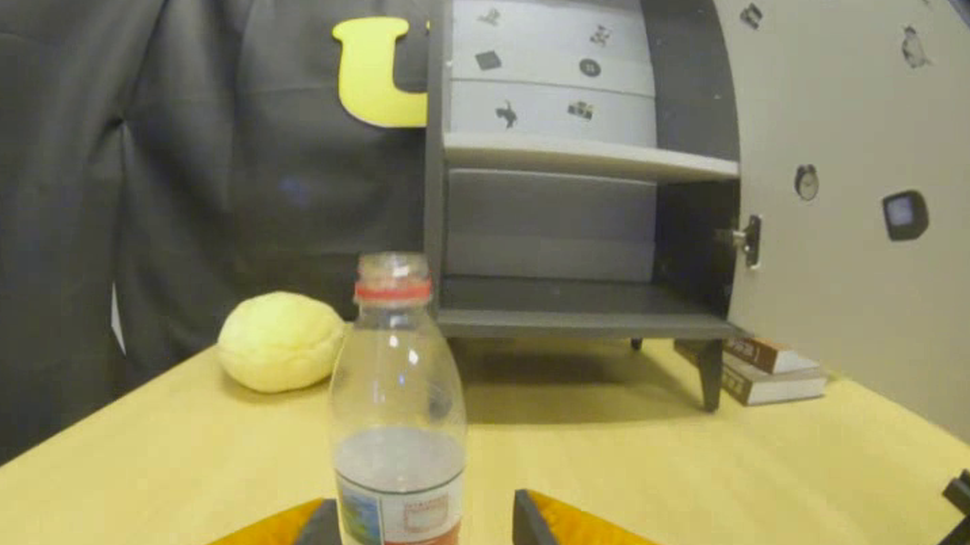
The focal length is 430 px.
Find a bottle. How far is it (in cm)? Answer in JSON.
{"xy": [396, 396], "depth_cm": 16.8}
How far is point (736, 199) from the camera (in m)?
0.438
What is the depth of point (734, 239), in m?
0.414
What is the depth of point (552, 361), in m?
0.688
